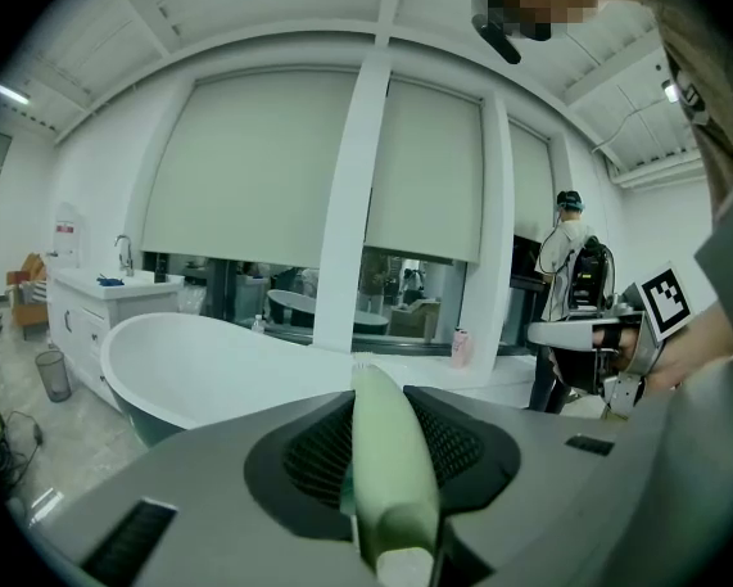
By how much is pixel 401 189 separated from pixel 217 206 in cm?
118.7

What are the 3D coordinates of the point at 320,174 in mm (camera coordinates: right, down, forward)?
(-290, -726, 1061)

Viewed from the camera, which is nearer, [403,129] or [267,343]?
[267,343]

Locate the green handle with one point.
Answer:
(388, 463)

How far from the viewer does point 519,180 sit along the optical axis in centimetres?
116.3

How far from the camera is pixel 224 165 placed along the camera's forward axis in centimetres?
100.7

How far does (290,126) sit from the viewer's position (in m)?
1.01

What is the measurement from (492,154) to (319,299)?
1504 mm

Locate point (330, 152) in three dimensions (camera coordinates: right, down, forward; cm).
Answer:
(-23.7, -88.3, 105.0)

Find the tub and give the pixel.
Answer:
(202,373)

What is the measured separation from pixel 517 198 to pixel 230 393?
7.338ft

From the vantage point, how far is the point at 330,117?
3.358 ft

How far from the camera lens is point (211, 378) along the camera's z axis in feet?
2.42

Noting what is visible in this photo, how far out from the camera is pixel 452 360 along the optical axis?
1.14 meters

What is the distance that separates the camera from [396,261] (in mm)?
1388

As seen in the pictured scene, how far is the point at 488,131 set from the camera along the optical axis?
3.371ft

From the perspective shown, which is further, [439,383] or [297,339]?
[297,339]

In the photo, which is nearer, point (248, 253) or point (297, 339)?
point (248, 253)

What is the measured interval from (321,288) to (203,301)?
95.9 centimetres
